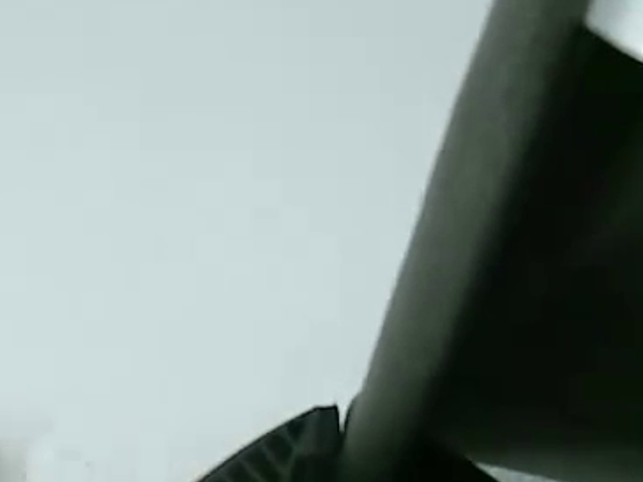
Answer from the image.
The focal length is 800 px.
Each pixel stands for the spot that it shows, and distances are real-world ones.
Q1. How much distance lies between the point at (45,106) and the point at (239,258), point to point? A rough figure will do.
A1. 12 centimeters

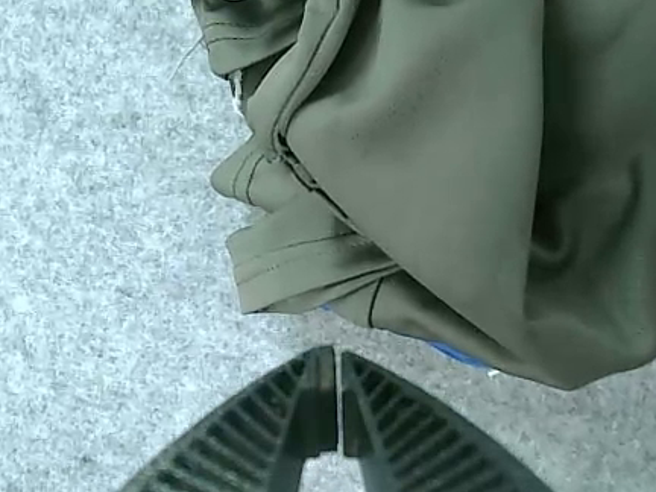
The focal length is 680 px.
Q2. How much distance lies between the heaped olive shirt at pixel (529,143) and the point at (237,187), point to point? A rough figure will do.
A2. 13 centimeters

